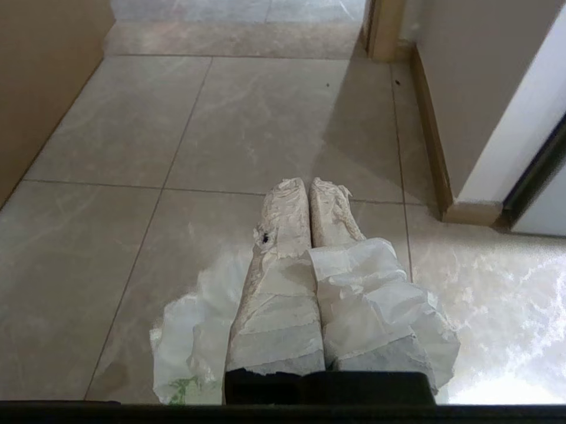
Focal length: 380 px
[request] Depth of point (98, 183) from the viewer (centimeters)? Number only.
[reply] 99.1
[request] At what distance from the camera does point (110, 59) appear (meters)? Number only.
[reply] 1.348
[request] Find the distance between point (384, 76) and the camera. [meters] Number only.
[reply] 1.237
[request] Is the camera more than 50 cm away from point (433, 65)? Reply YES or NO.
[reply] YES
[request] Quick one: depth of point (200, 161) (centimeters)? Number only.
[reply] 102.9
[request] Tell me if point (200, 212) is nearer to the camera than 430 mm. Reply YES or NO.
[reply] NO
